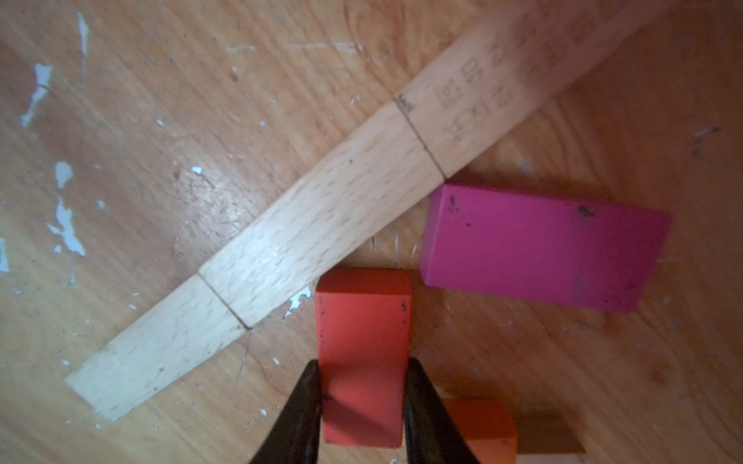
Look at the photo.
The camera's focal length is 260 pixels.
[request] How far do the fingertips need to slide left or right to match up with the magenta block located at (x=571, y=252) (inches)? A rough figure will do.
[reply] right: 2 inches
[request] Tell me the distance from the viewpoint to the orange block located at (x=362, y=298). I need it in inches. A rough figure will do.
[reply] 3 inches
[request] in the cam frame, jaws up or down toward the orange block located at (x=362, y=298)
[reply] up
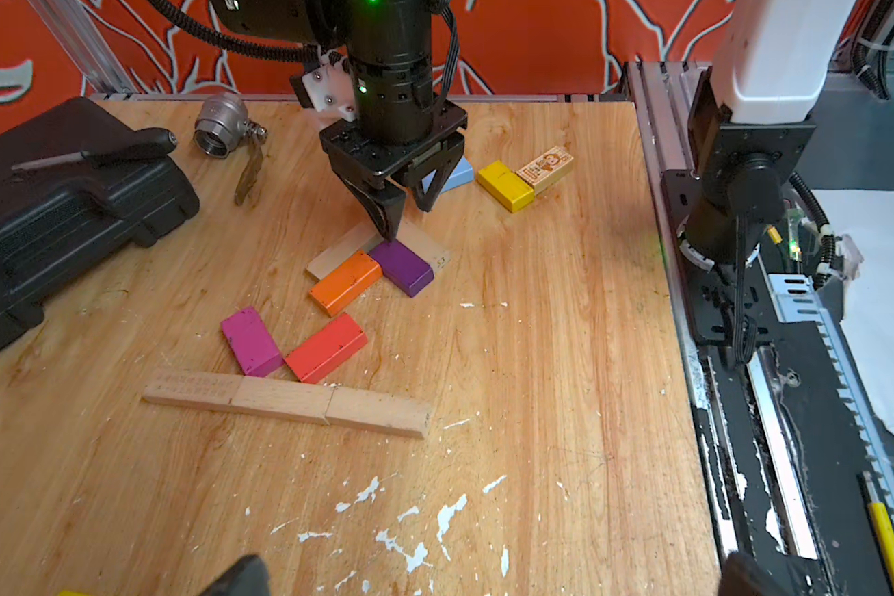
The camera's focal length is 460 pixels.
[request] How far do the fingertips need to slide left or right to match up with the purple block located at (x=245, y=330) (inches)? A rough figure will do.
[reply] left: 8 inches
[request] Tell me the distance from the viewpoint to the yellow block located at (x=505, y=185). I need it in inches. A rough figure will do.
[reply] 19 inches
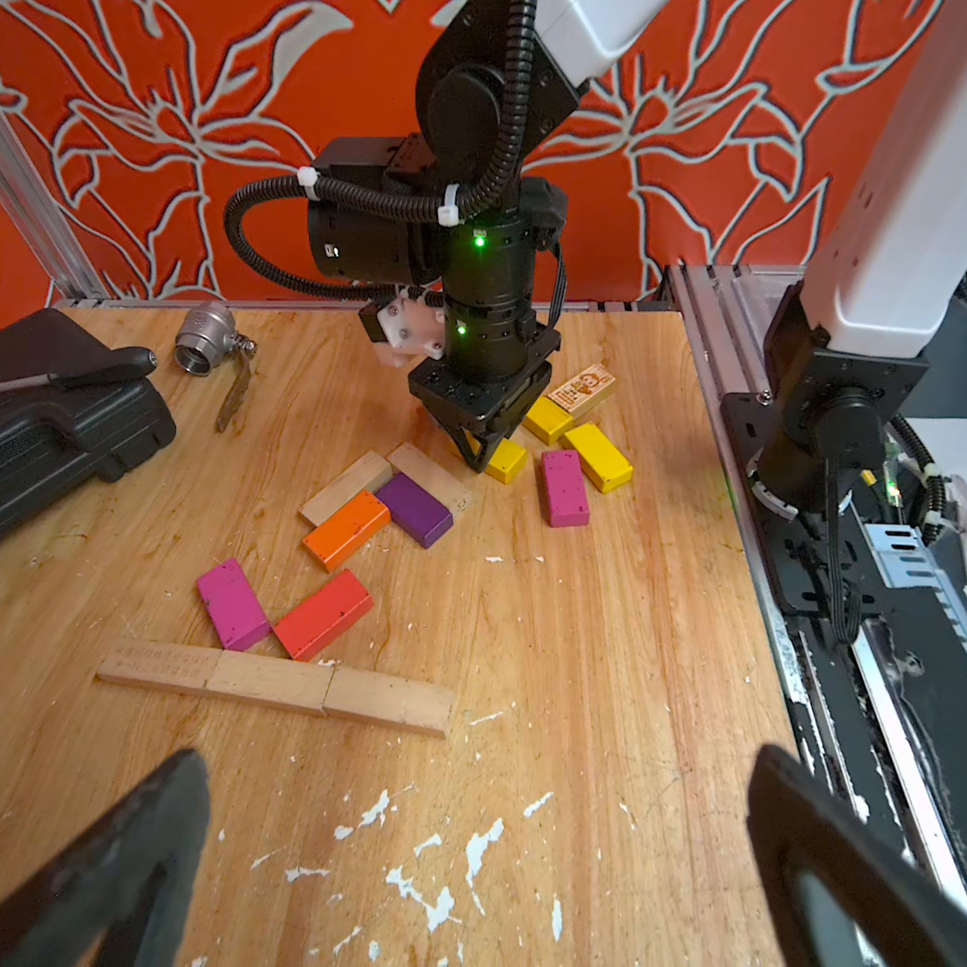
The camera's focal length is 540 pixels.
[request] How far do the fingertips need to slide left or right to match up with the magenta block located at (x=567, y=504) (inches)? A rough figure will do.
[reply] right: 3 inches
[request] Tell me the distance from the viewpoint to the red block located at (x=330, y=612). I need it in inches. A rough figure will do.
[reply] 14 inches
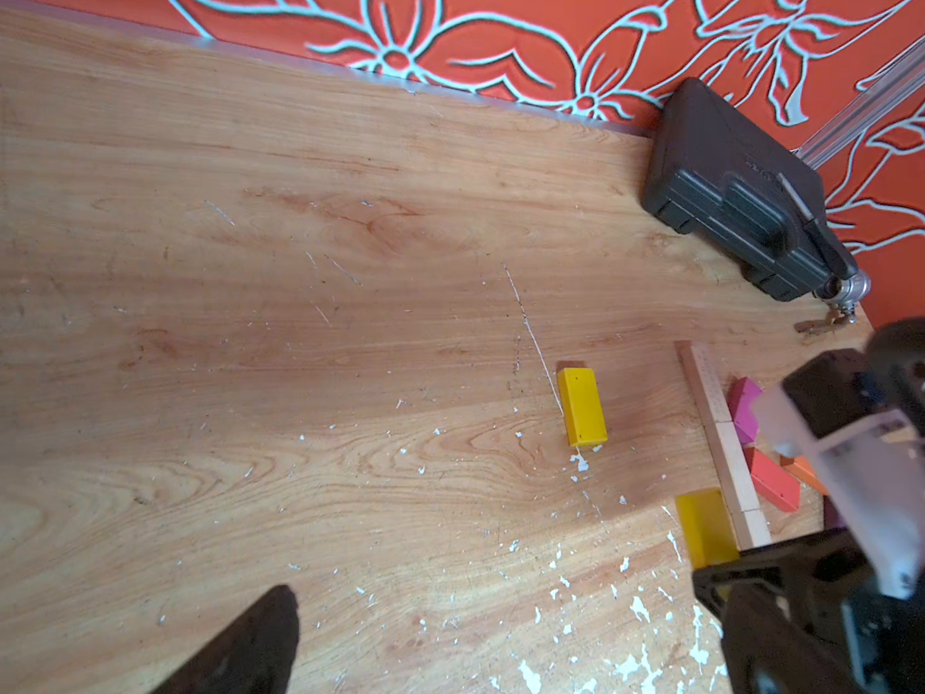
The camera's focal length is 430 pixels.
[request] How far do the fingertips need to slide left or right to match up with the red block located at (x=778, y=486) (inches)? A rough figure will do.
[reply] right: 10 inches
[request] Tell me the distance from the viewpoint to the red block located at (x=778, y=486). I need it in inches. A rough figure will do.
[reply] 16 inches
